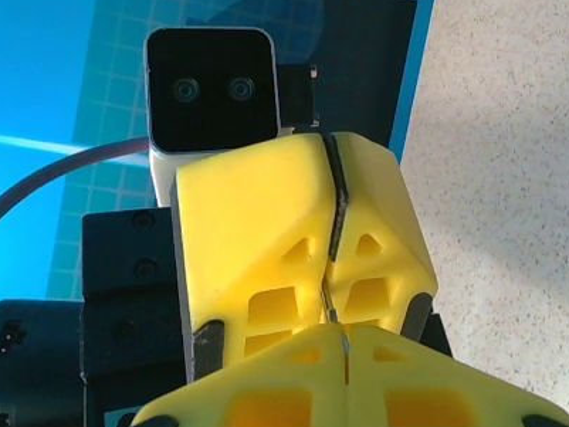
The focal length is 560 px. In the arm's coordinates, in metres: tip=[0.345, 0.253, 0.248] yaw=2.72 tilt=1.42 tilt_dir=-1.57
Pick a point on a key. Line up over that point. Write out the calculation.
Key: at (331, 302)
Going straight down, the gripper lands: right of the image
Error right in the image ≈ -0.009 m
Error up in the image ≈ 0.012 m
Image right, in the arm's axes = (cos(yaw), sin(yaw)) = (cos(2.72), sin(2.72)) = (-0.912, 0.409)
Image up, in the arm's axes = (-sin(yaw), cos(yaw)) = (-0.409, -0.912)
Move = error right * image right + error up * image up = -0.009 * (-0.912, 0.409) + 0.012 * (-0.409, -0.912) = (0.003, -0.015) m
New position = tip + move = (0.345, 0.253) + (0.003, -0.015) = (0.348, 0.238) m
Length of the move = sqrt(0.003^2 + (-0.015)^2) = 0.015 m
Lined up before moving (within 0.02 m)? 0.015 < 0.02, so yes
